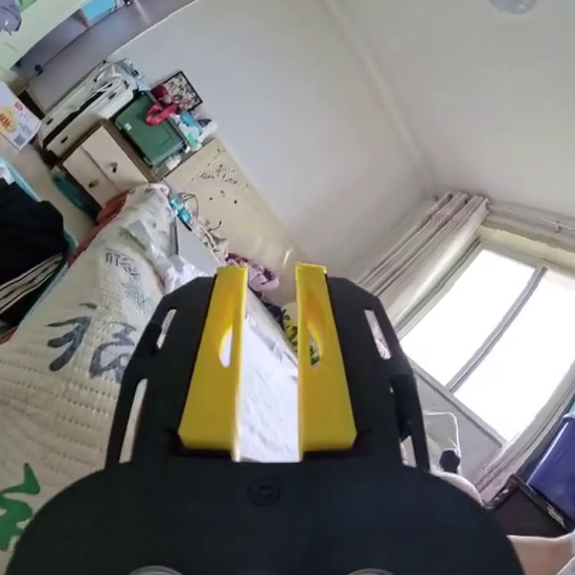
Does the spot at <355, 38> or the spot at <180, 113> sit farther from the camera?
the spot at <355, 38>
Does the spot at <111, 201> or the spot at <490, 182> sit farther from the camera?
the spot at <490, 182>
Please estimate how far the spot at <279, 9> lies from the spot at <303, 19>.
0.24m
Depth to the spot at <277, 274>, please.
2.82m
For the log: distance between the spot at <111, 201> and the spot at <355, 38>?
2.60m
If I'm looking through this camera, how far away is the spot at <279, 9>?
1.84m
